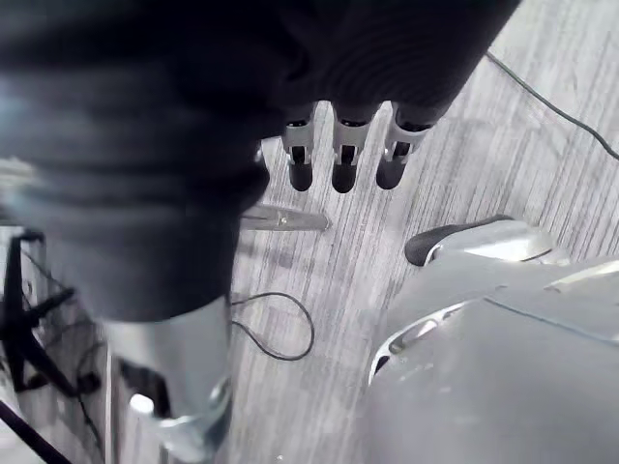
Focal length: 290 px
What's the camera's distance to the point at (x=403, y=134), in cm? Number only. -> 12.1
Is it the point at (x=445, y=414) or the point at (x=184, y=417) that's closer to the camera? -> point at (x=184, y=417)
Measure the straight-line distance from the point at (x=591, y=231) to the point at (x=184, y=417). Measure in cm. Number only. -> 61.6
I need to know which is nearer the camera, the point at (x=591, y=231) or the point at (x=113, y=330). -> point at (x=113, y=330)
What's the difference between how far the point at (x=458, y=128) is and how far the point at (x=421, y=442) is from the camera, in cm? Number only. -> 34.3
